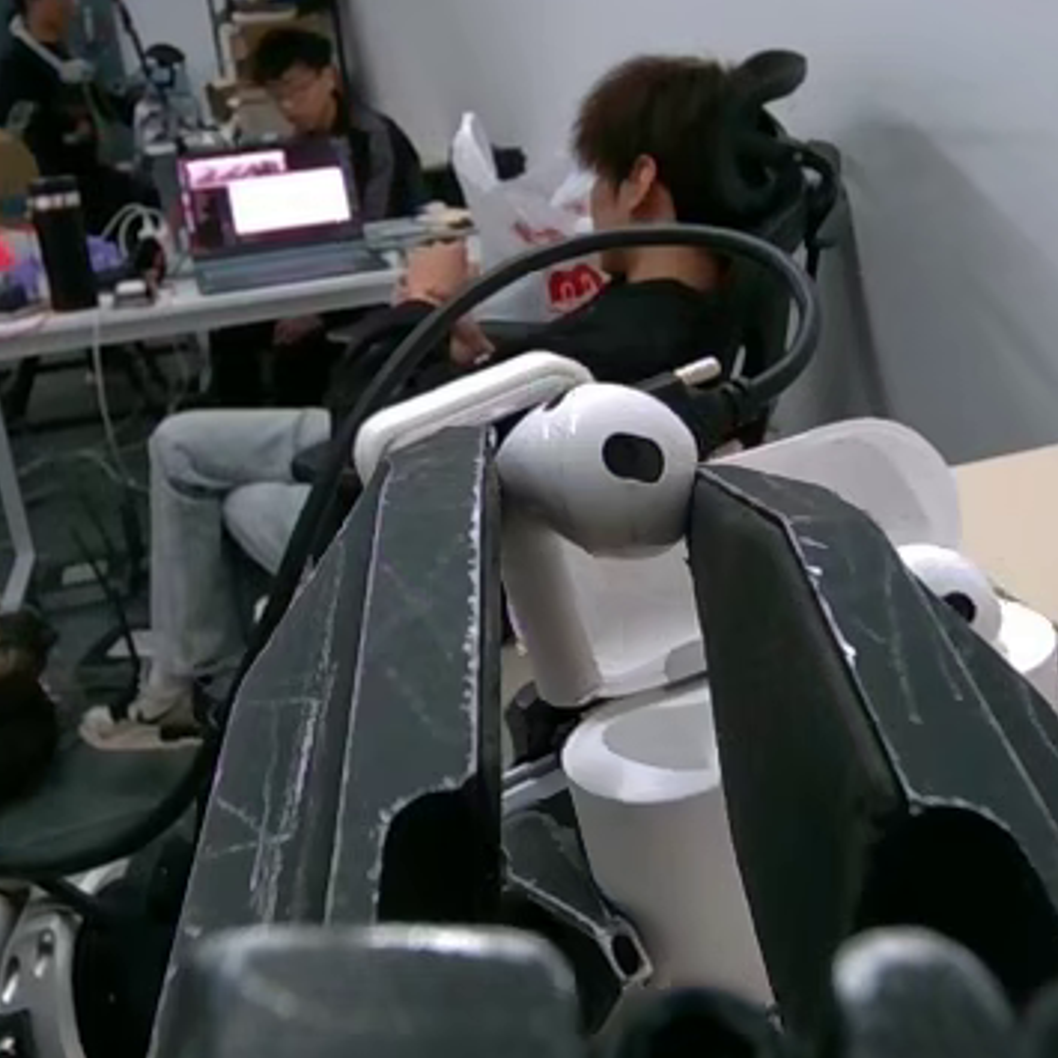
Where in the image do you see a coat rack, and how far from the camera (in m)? I can't tell, because I don't see any coat rack.
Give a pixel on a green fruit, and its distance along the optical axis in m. This photo doesn't show any green fruit.
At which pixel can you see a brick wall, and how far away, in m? The camera can't see the brick wall from here.
